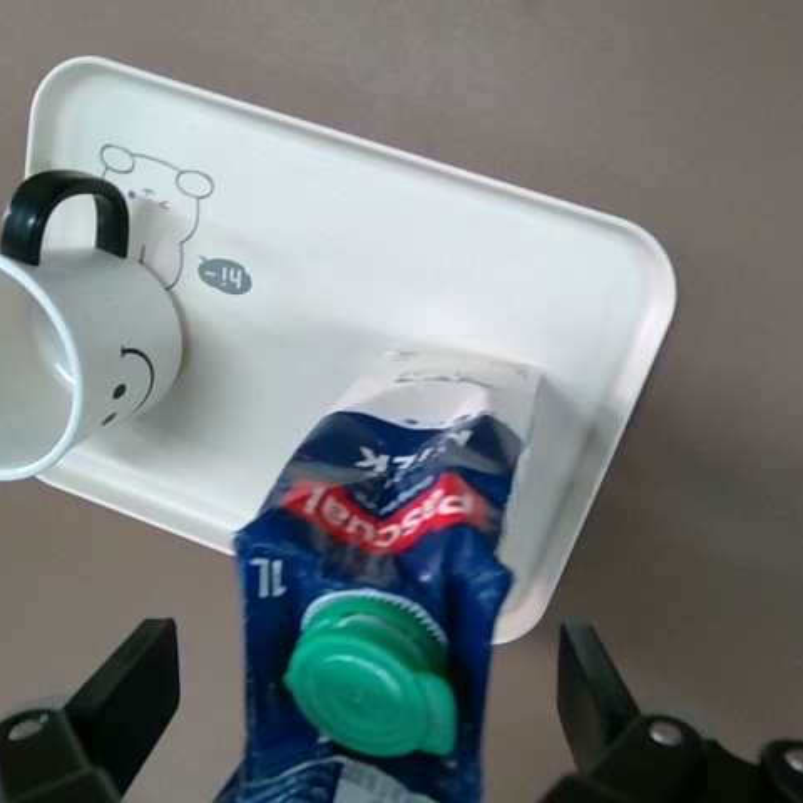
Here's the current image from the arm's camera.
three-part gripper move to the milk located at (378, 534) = 1 mm to the right / 29 mm up / 3 mm back
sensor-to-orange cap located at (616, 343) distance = not in the image
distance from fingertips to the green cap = 41 mm
